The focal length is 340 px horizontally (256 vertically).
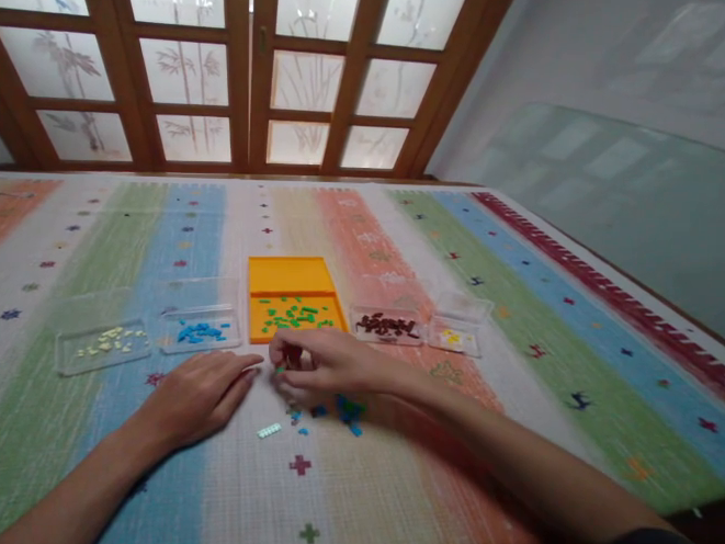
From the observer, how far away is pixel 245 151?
6.662 feet

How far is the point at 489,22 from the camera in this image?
181.4 cm

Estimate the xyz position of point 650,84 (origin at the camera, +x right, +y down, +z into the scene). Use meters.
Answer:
(1.015, -0.902, 1.447)

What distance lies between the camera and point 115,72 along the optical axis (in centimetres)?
141.7

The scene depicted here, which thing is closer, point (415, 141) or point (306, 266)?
point (306, 266)

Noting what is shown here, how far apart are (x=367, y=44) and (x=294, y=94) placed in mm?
468

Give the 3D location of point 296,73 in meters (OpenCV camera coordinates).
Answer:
(-0.353, -1.411, 1.748)

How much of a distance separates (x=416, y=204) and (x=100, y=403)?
0.78 m

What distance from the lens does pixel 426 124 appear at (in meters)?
2.27

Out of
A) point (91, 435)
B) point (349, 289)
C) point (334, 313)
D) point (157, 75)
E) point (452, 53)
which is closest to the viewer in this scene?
point (91, 435)

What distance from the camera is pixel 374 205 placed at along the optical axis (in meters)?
0.79

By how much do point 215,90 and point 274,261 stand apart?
1.82 metres

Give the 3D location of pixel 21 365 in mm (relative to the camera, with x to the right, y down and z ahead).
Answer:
(-378, 140, 316)

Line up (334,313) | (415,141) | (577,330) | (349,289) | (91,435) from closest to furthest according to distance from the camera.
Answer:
(91,435)
(334,313)
(349,289)
(577,330)
(415,141)

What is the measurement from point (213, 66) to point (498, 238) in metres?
1.80

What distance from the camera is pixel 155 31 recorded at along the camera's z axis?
1.34m

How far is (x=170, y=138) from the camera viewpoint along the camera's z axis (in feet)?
5.98

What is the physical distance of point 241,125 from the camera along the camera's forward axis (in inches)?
73.96

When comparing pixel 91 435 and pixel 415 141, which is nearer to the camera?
pixel 91 435

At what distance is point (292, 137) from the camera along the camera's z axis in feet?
6.88

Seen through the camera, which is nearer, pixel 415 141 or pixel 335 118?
pixel 335 118

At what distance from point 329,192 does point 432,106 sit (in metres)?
1.82

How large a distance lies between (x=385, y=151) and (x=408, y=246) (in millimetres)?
1985
